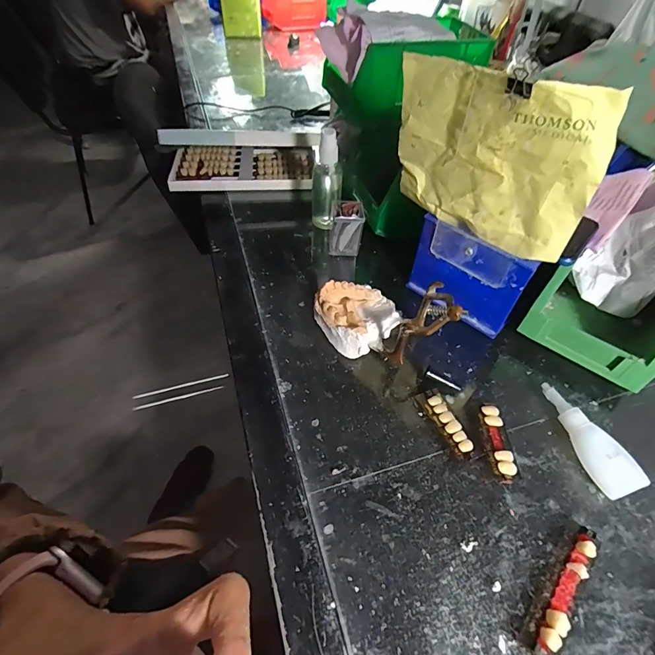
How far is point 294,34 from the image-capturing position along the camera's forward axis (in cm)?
99.9

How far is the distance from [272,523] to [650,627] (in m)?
0.229

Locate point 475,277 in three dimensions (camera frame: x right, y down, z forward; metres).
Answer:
(0.131, -0.044, 0.331)

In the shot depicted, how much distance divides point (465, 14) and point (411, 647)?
3.295 feet

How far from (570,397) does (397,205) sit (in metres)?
0.250

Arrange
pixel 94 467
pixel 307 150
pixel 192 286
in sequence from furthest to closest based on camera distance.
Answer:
pixel 192 286
pixel 94 467
pixel 307 150

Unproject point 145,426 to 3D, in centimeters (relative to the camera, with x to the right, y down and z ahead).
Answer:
(-54.3, 29.5, 111.6)

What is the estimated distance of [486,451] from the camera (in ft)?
0.901

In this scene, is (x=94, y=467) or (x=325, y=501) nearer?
(x=325, y=501)

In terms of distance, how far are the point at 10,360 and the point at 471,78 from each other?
158.7 cm

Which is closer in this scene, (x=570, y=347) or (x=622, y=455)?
(x=622, y=455)

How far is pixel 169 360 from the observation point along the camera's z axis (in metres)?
1.280

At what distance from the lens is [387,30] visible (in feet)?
1.267

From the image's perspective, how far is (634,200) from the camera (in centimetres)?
32.0

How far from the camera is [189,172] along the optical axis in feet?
1.743

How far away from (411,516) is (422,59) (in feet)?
1.023

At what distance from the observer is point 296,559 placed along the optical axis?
0.235 metres

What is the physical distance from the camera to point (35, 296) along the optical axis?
4.885 ft

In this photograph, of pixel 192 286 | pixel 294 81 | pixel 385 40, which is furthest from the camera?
pixel 192 286

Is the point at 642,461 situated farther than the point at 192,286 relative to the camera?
No

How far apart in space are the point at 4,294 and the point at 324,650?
185.6 centimetres

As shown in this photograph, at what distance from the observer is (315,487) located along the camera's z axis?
0.263 meters

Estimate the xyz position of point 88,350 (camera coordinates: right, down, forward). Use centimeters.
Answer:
(-83.4, 8.2, 130.3)
